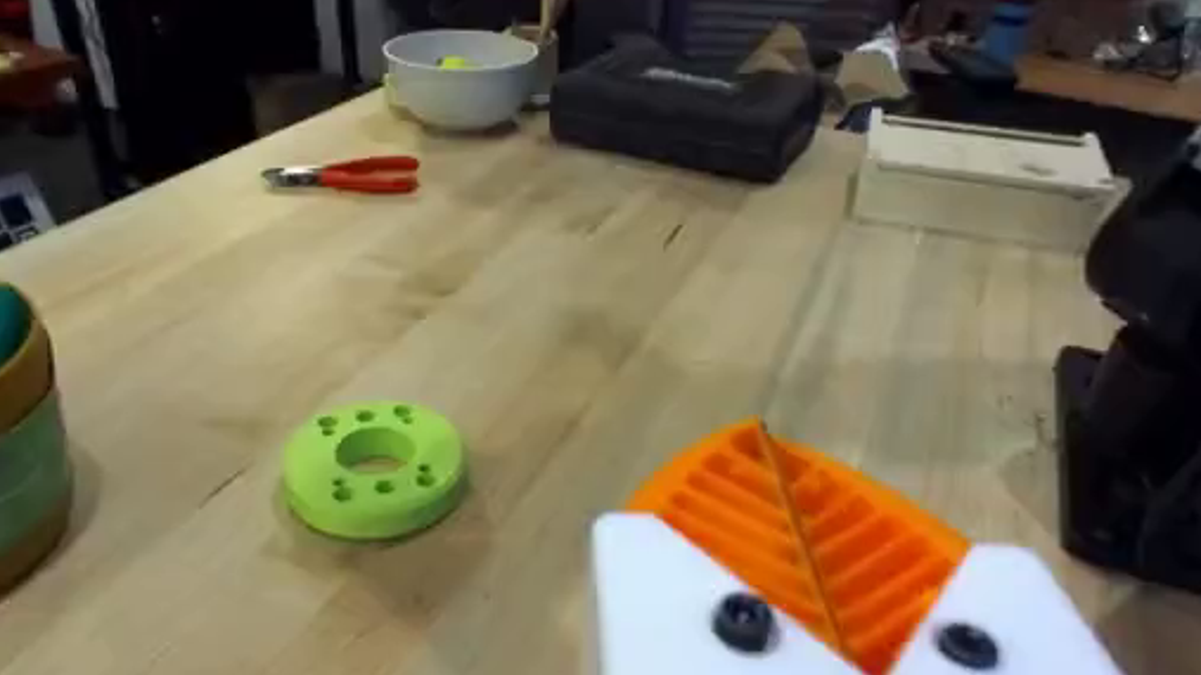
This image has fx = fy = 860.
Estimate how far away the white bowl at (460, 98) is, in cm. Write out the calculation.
Real size ≈ 13.7 cm
Edges: (389, 80), (531, 80)
Size in the image = 531 − 389 = 142 px
Distance from the camera = focal length × real size ÷ size in the image = 860 × 13.7 ÷ 142 = 83.0 cm
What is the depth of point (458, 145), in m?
0.841
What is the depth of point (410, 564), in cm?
38.9
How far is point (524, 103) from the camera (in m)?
0.868
